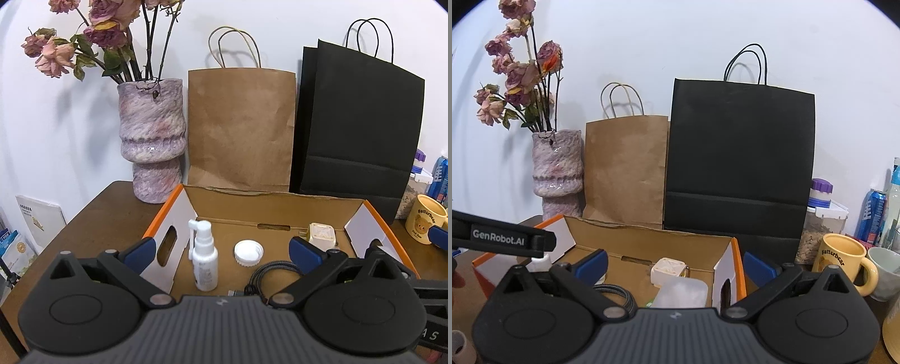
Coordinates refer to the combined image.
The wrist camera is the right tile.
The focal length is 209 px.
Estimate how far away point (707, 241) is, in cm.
33.2
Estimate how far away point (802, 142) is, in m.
0.294
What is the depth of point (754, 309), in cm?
5.7
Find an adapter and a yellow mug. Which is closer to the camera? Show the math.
Adapter: pixel (667, 270), depth ≈ 29.3 cm
Yellow mug: pixel (843, 260), depth ≈ 24.8 cm
Comparison: 24.8 < 29.3
Answer: yellow mug
